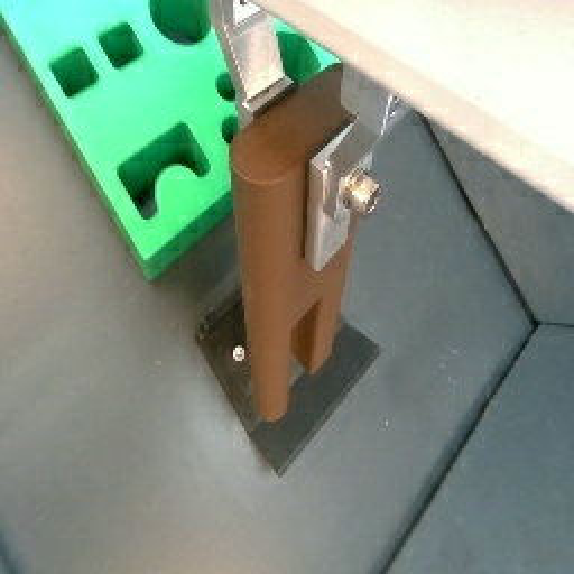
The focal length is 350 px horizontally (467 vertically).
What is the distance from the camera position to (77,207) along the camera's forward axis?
0.289 metres

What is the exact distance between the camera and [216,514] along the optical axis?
28.0 cm

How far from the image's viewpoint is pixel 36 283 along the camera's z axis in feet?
0.888

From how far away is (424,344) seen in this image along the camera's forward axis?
14.46 inches

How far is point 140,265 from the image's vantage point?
0.295 meters

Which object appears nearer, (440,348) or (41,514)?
(41,514)

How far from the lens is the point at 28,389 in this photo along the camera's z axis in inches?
10.12

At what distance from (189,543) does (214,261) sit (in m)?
0.174

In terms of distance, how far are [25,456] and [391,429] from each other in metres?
0.305

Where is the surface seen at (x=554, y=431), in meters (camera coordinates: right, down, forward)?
(0.267, 0.106, 0.337)

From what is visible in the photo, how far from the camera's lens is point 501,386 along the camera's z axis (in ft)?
1.227

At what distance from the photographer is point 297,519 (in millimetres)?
298

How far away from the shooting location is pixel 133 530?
262 mm

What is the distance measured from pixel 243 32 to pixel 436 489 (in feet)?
1.149

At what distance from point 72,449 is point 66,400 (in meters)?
0.028

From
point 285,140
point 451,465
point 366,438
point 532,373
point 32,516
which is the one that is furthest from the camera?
point 532,373

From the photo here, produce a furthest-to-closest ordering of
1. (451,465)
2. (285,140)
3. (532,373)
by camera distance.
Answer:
(532,373), (451,465), (285,140)

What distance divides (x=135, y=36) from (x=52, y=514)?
0.918 feet

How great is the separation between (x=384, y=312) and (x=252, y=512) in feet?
0.626

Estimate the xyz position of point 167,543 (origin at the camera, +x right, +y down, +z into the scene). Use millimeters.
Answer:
(-87, 148, 267)

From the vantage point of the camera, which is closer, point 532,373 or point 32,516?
point 32,516

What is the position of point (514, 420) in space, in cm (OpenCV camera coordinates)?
(23.7, 10.2, 35.0)
